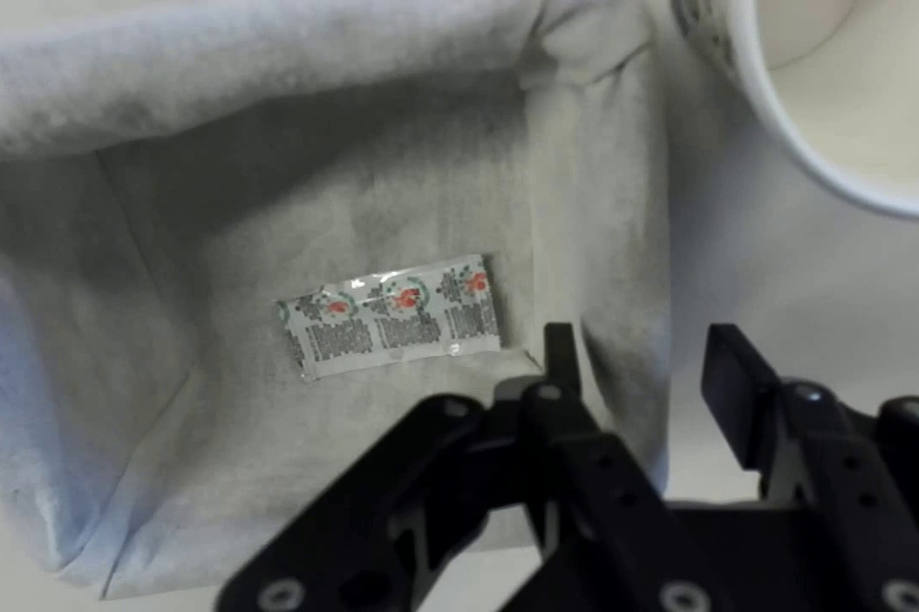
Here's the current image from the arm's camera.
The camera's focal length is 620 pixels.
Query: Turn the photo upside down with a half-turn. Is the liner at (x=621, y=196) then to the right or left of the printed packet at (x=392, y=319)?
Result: Left.
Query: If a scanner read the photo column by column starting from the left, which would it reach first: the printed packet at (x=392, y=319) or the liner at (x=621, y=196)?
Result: The printed packet.
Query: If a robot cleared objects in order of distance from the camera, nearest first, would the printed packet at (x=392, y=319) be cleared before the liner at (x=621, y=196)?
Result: No.
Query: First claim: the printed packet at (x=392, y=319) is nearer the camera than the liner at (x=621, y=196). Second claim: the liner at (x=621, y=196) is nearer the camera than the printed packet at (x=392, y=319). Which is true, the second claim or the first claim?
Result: The second claim.
